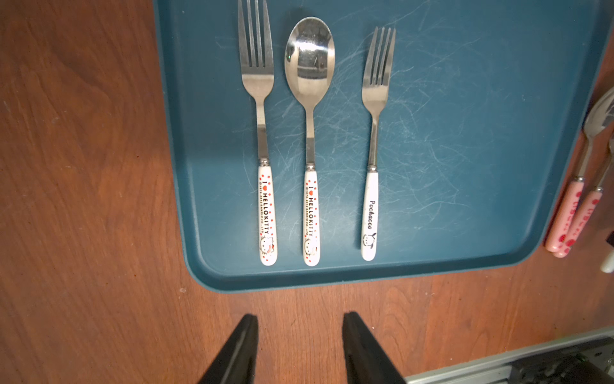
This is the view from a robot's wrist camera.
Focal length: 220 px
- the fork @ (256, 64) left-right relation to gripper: left
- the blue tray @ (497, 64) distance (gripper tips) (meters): 0.252
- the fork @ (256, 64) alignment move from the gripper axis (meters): 0.034 left and 0.095 up
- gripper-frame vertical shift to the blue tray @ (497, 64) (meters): 0.097 up
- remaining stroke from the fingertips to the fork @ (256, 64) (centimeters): 11.3
